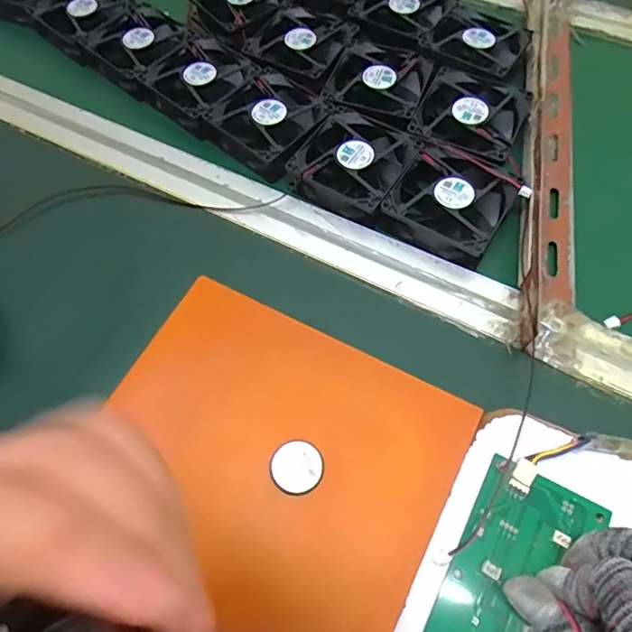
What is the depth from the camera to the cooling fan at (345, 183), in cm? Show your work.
Edges: (380, 124), (317, 204)
Real size parallel to the image plane ~ 8.0 cm
Size in the image = sqrt((380 - 317)**2 + (204 - 124)**2) = 102 px
Focal length ~ 510 px
Distance = focal length * real size / size in the image = 510 * 8.0 / 102 = 40.0 cm
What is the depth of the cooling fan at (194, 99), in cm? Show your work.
Edges: (215, 39), (160, 112)
Real size parallel to the image plane ~ 8.1 cm
Size in the image = sqrt((215 - 160)**2 + (112 - 39)**2) = 91 px
Distance = focal length * real size / size in the image = 510 * 8.1 / 91 = 45.4 cm
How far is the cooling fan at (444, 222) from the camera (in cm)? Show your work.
Edges: (395, 183), (498, 229)
Real size parallel to the image plane ~ 8.4 cm
Size in the image = sqrt((498 - 395)**2 + (229 - 183)**2) = 113 px
Distance = focal length * real size / size in the image = 510 * 8.4 / 113 = 37.9 cm
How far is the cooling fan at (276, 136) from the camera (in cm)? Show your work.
Edges: (206, 114), (286, 171)
Real size parallel to the image plane ~ 8.2 cm
Size in the image = sqrt((286 - 206)**2 + (171 - 114)**2) = 98 px
Distance = focal length * real size / size in the image = 510 * 8.2 / 98 = 42.7 cm
